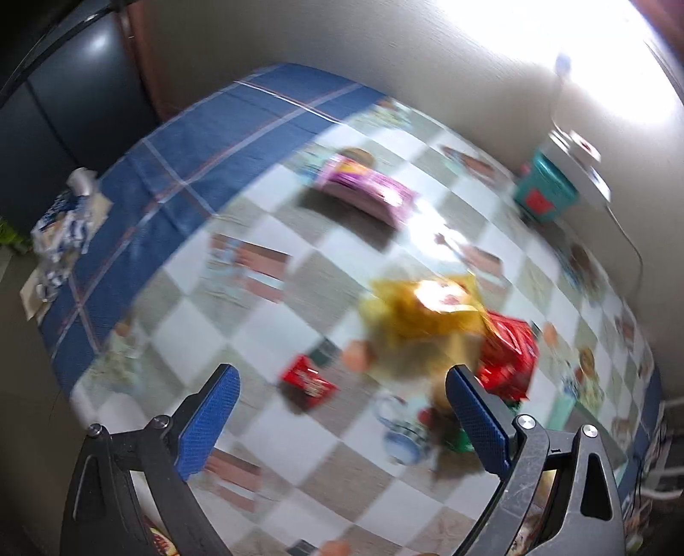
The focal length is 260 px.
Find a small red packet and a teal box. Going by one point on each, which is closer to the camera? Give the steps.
Small red packet: pixel (302, 375), depth ~ 20.6 cm
Teal box: pixel (545, 193), depth ~ 25.7 cm
Depths: 20.6 < 25.7
Answer: small red packet
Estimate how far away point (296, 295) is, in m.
0.238
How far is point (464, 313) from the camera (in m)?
0.202
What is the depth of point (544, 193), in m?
0.257
